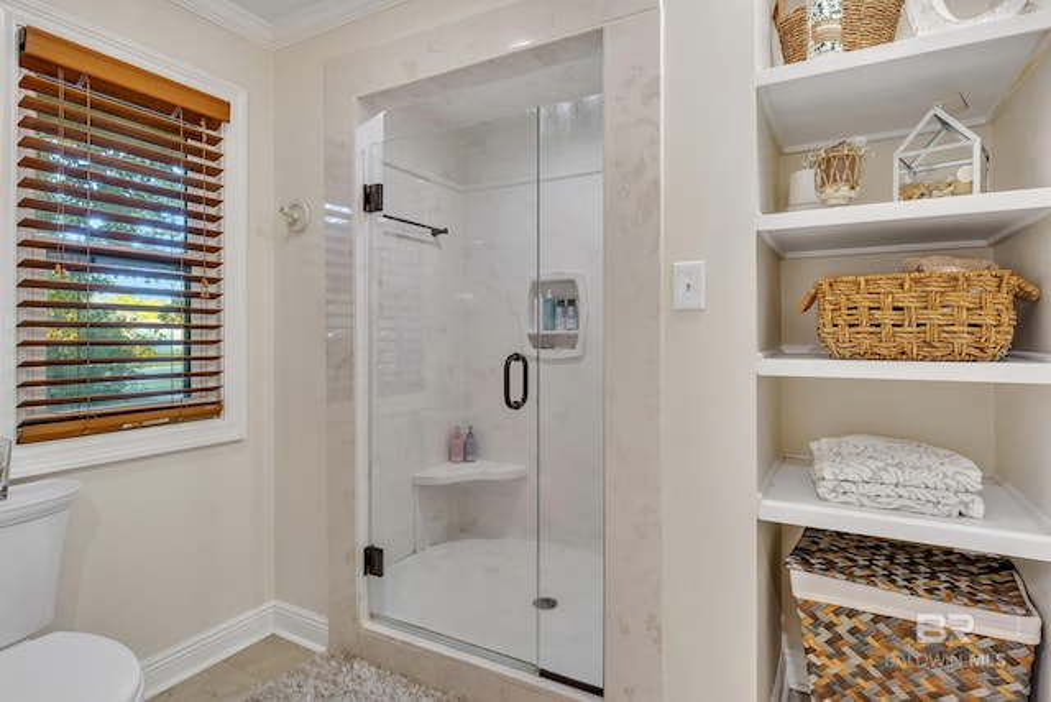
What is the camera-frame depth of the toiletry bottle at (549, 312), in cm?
200.6
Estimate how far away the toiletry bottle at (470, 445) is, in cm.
229.3
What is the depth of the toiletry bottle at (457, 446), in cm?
231.2
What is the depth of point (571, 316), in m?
1.956
